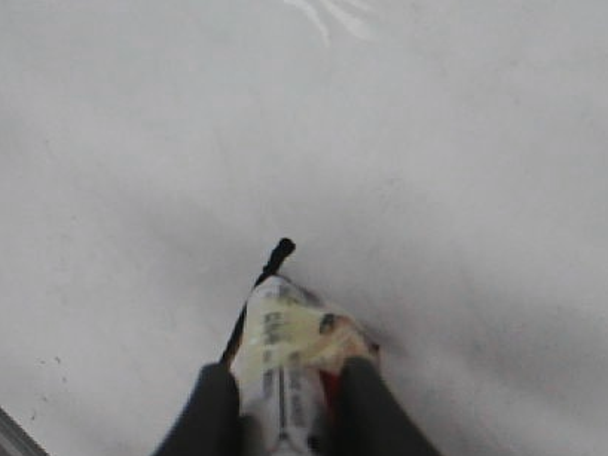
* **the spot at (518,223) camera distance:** 17.0 cm.
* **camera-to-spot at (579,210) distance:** 16.2 cm.
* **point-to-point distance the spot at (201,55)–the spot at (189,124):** 2.0 cm.
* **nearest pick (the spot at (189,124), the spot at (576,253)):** The spot at (576,253).
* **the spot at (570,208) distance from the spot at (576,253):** 1.0 cm.
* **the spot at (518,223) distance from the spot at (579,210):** 1.4 cm.
